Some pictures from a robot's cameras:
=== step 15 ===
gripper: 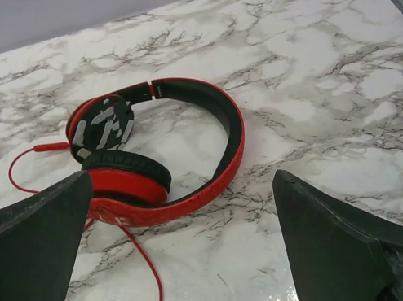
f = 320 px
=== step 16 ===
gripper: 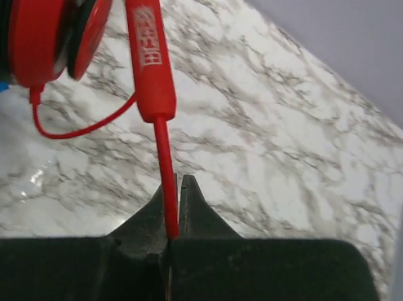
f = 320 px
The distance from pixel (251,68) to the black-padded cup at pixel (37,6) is 49cm.
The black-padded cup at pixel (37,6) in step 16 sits 13cm from the camera.
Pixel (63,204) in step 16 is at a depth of 41cm.
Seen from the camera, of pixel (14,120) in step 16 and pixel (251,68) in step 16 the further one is pixel (251,68) in step 16.
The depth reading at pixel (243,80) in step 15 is 41cm.
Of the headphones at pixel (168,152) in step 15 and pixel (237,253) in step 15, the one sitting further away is the headphones at pixel (168,152) in step 15.
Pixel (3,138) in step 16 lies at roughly 40cm from the camera.
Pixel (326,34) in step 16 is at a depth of 61cm.
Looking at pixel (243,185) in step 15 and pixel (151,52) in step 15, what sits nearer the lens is pixel (243,185) in step 15.
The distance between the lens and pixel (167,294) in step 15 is 30cm.
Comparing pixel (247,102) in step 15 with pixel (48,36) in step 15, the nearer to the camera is pixel (247,102) in step 15.
